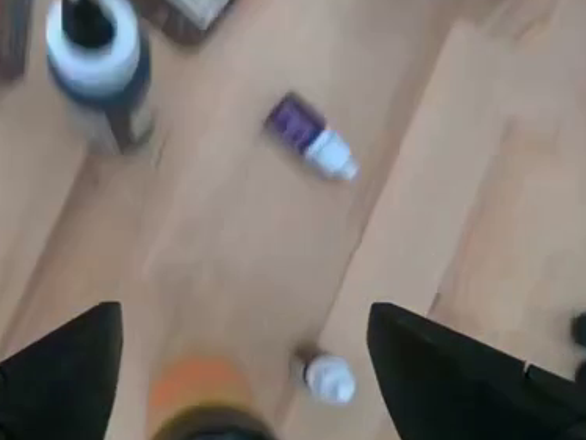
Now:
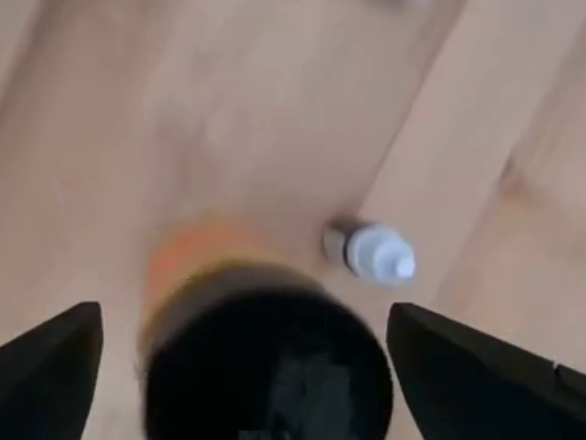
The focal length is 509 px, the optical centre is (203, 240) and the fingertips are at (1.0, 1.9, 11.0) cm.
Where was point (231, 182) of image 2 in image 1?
[216, 319]
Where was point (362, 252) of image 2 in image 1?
[315, 379]
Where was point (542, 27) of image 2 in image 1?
[450, 191]
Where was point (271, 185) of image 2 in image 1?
[247, 321]
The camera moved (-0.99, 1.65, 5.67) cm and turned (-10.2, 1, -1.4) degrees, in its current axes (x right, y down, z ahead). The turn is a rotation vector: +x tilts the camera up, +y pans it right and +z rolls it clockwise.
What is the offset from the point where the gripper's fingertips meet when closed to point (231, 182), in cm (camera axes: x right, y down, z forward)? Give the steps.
In image 1: (216, 319)
Lens distortion: small
With the camera's turn undone = (216, 319) rotated by (10.2, -1, 1.4) degrees = (206, 228)
Parallax in y = 228 - 182 = 46 px
Pixels from centre = 228 - 240 = -12 px
Depth = (focal length * move down - pixels from centre * move ahead) / parallax = (509 * 1.65 - (-12) * 5.67) / 46 = (839.85 - (-68.04)) / 46 = 907.89 / 46 = 19.7 cm
Right of the camera = (x - centre x) * depth / focal length = (231 - 203) * 19.7 / 509 = 1.1 cm
Down from the camera = (y - centre y) * depth / focal length = (182 - 240) * 19.7 / 509 = -2.2 cm
Offset = (right, down, depth) - fingertips = (1.1, -2.2, 19.7) - (1.0, 1.9, 11.0) = (0.1, -4.1, 8.7) cm
Between the fingers? no
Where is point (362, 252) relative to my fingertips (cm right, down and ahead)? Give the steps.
In image 1: (315, 379)
Lens distortion: small
With the camera's turn undone = (315, 379) rotated by (10.2, -1, 1.4) degrees = (300, 287)
Parallax in x = 300 - 362 = -62 px
Pixels from centre = 300 - 203 = 97 px
Depth = (focal length * move right - pixels from centre * move ahead) / parallax = (509 * (-0.99) - 97 * 5.67) / (-62) = (-503.91 - 549.99) / (-62) = -1053.9 / (-62) = 17.0 cm
Right of the camera = (x - centre x) * depth / focal length = (362 - 203) * 17.0 / 509 = 5.3 cm
Down from the camera = (y - centre y) * depth / focal length = (252 - 240) * 17.0 / 509 = 0.4 cm
Offset = (right, down, depth) - fingertips = (5.3, 0.4, 17.0) - (1.0, 1.9, 11.0) = (4.3, -1.5, 6.0) cm
Between the fingers? no
